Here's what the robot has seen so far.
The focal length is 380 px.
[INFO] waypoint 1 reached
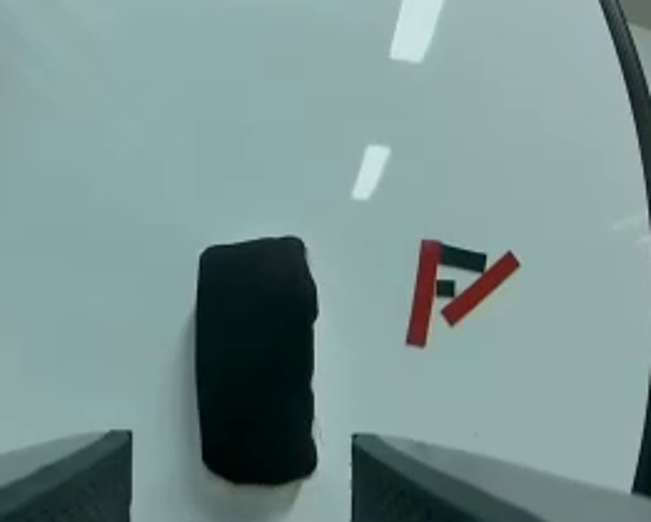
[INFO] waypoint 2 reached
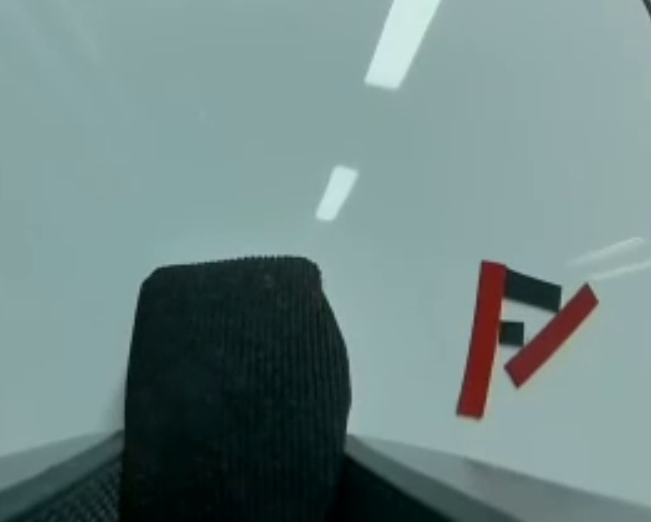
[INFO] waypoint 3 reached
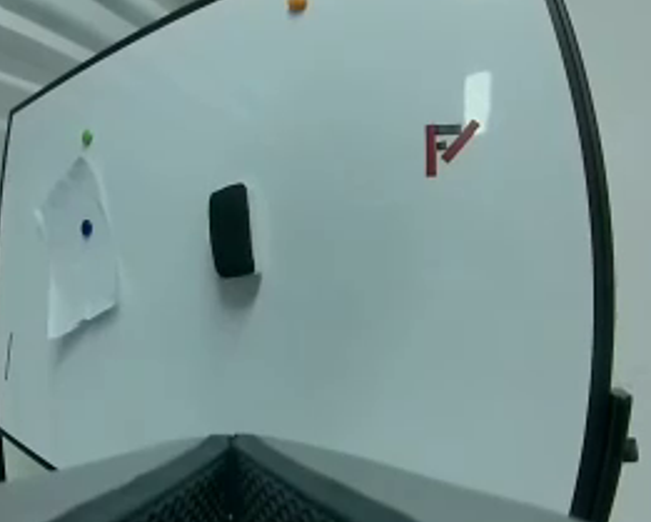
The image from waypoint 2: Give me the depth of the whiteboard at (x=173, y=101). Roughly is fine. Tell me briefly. About 14 cm.
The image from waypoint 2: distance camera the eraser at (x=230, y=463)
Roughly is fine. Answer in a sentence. Its depth is about 9 cm.
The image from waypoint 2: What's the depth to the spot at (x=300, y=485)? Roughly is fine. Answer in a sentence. Its depth is about 9 cm.
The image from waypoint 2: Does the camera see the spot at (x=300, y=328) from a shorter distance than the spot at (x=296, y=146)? yes
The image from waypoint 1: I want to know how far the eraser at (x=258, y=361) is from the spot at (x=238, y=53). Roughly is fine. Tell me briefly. Around 20 cm.
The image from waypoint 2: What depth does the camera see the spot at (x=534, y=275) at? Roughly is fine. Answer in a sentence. I'd estimate 15 cm.
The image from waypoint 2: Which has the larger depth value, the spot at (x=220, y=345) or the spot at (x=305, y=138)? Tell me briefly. the spot at (x=305, y=138)
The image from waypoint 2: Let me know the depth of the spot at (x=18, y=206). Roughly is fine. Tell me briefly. About 12 cm from the camera.
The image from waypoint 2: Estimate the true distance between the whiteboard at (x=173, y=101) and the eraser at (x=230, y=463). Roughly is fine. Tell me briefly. Estimated: 14 cm.
